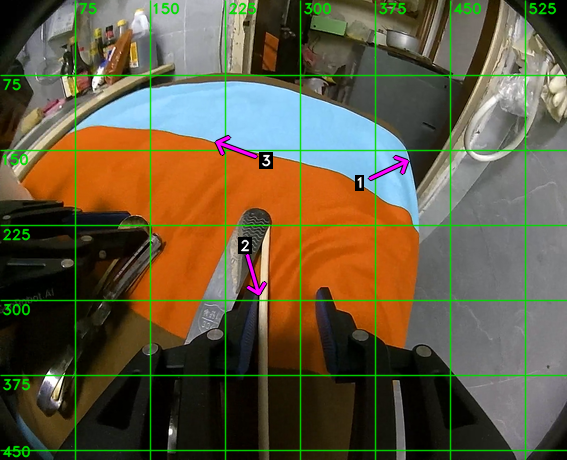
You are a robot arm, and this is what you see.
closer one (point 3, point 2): point 2
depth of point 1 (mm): 232
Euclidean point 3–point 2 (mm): 147
